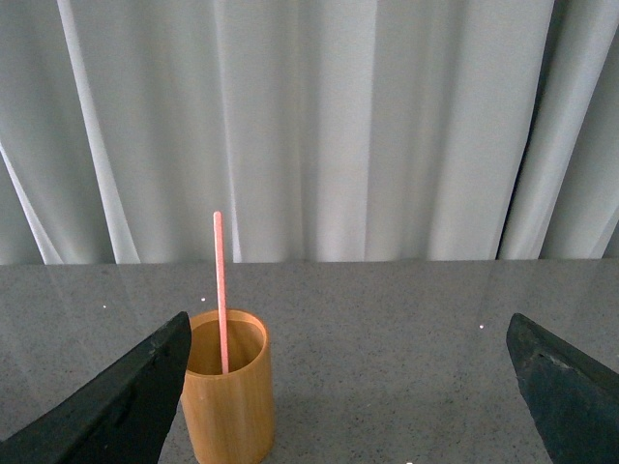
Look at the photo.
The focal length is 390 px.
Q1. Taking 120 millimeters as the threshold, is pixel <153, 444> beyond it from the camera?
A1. nope

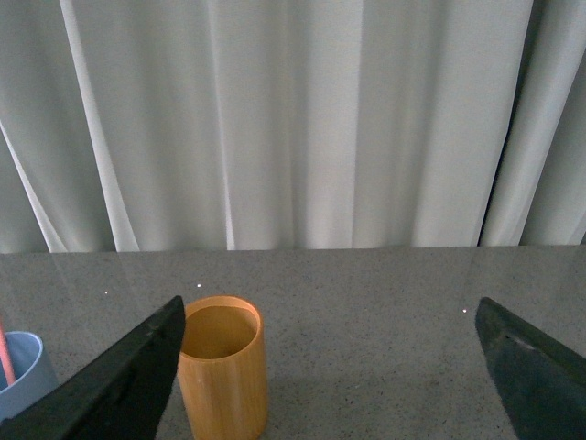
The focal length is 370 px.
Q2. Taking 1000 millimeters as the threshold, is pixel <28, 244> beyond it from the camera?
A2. nope

